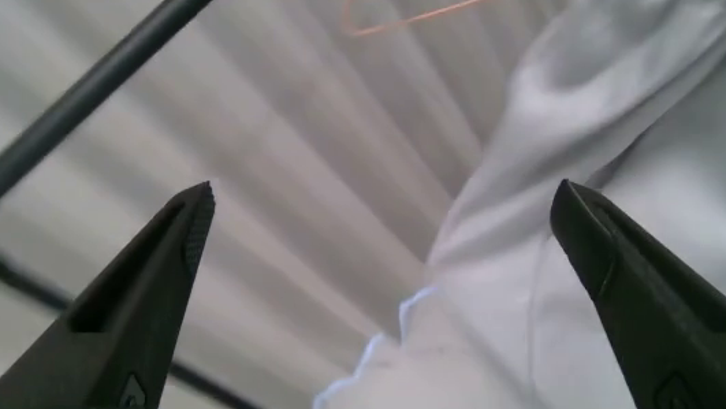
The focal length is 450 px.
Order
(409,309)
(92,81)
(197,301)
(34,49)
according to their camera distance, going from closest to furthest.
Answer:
(92,81) → (34,49) → (197,301) → (409,309)

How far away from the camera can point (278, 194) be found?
3.664 ft

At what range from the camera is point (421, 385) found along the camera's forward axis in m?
1.251

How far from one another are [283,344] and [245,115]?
651mm

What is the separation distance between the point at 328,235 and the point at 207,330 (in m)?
0.402

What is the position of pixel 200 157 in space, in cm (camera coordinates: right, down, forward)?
(-37.1, -10.5, 99.3)

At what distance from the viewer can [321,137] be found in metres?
1.105

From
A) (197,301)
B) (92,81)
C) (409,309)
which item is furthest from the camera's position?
(409,309)

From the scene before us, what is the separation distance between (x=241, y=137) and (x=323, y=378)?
788 millimetres

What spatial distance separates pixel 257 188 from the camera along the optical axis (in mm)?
1081

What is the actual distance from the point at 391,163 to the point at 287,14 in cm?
46.9

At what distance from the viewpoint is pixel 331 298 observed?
1.279 meters

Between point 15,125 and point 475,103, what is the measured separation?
3.653 ft

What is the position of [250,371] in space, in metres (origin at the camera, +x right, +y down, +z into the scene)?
(-0.314, 0.466, 1.216)

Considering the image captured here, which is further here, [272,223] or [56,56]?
[272,223]

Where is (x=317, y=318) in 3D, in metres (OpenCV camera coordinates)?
(-0.134, 0.332, 1.286)

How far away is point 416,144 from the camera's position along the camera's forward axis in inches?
49.12

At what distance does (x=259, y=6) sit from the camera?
0.951 metres

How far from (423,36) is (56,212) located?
3.120 ft

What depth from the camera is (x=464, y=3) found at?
119.5cm

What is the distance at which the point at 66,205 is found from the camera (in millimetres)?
889

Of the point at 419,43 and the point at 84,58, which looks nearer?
the point at 84,58
